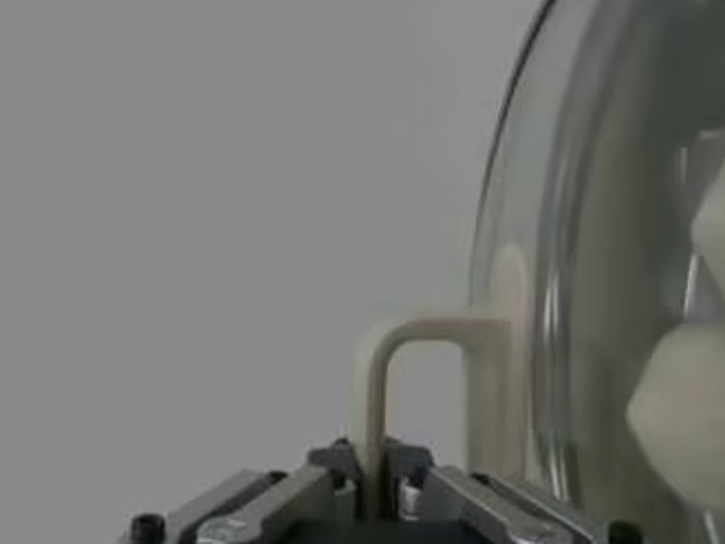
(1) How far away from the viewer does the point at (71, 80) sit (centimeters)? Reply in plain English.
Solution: The estimated depth of the point at (71, 80) from the camera is 50.9cm.
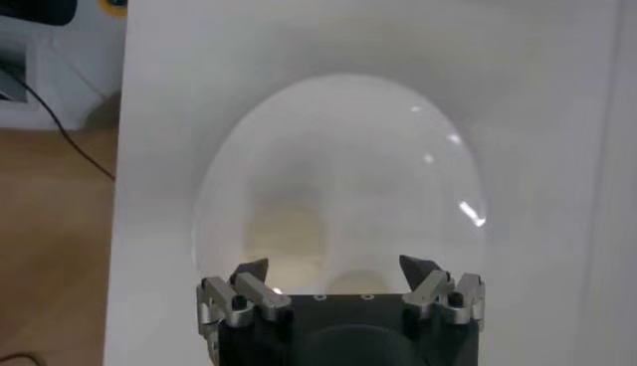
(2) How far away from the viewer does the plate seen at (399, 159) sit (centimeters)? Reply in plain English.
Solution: The estimated depth of the plate seen at (399, 159) from the camera is 35.6cm.
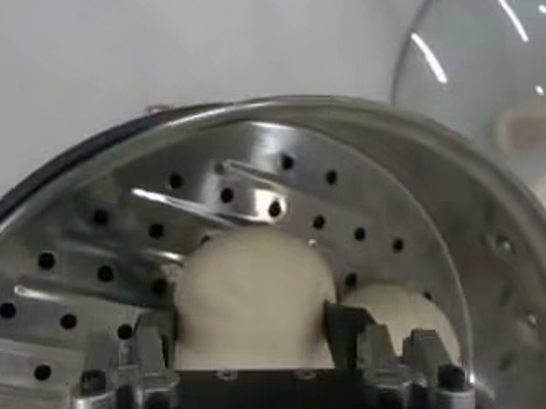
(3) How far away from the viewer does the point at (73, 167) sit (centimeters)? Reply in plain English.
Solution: The estimated depth of the point at (73, 167) from the camera is 16.7cm.
